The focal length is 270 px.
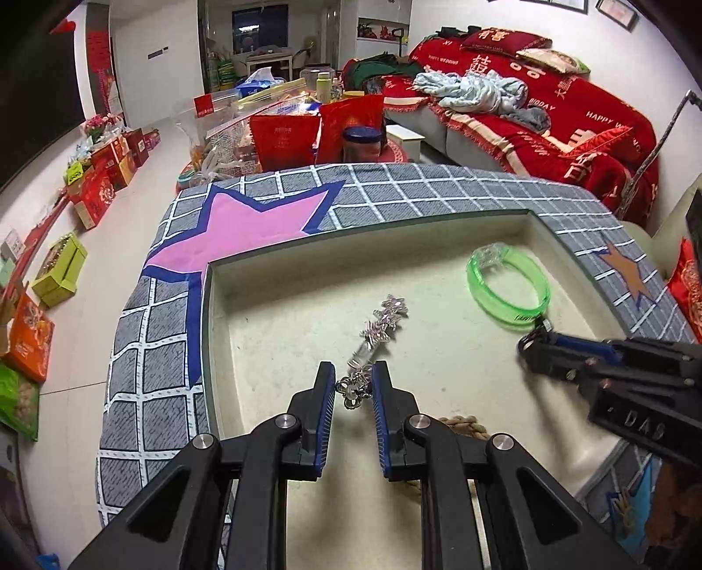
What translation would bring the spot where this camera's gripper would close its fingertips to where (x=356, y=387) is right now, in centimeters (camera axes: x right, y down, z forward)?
(0.1, 1.1, 0.5)

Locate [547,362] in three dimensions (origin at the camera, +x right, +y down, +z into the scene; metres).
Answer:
(0.119, 0.038, 0.132)

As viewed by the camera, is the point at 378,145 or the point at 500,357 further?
the point at 378,145

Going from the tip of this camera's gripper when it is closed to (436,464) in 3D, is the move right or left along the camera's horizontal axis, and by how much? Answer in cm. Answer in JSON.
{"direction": "right", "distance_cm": 2.1}

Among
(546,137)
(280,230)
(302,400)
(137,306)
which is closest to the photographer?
(302,400)

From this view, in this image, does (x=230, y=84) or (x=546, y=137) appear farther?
(x=230, y=84)

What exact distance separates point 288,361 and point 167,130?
395.4 cm

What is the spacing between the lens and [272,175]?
28.8 cm

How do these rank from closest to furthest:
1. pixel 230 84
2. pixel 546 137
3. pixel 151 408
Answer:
pixel 151 408, pixel 546 137, pixel 230 84

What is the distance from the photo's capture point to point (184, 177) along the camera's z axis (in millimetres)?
647

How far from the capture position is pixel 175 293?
0.597 ft

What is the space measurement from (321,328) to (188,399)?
0.319 ft

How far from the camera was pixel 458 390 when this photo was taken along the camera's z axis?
0.146 metres

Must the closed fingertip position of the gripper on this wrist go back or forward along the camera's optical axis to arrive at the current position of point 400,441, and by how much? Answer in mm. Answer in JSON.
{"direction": "back", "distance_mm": 59}

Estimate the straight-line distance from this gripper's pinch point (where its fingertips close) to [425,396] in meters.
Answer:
0.047

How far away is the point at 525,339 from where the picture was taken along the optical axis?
0.517ft

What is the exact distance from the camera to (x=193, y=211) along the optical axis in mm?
245

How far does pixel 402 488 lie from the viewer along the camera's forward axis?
0.369 feet

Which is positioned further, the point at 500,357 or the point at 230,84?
the point at 230,84

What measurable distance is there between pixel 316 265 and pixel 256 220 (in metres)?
0.105

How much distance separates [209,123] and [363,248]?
26.93 inches

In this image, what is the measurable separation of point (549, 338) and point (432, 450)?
0.133 m

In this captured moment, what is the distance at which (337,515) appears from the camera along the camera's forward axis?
10.3cm

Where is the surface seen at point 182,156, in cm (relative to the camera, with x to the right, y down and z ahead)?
(-145.6, -122.1, 172.4)

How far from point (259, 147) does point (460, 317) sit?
59.3cm

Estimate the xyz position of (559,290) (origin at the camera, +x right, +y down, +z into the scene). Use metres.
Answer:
(0.196, -0.010, 0.204)

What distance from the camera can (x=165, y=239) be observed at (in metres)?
0.215
